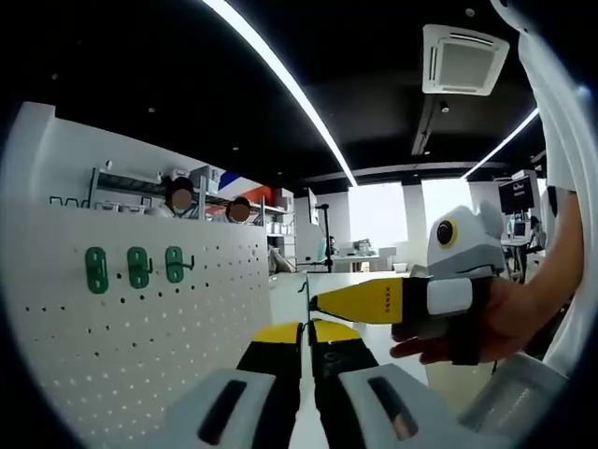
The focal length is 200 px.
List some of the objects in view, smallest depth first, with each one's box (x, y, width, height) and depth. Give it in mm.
white desk: [269, 272, 159, 177], 1010 mm
black monitor: [306, 188, 14, 37], 2111 mm
black tripod: [316, 204, 17, 69], 2148 mm
white desk: [332, 253, 60, 20], 3948 mm

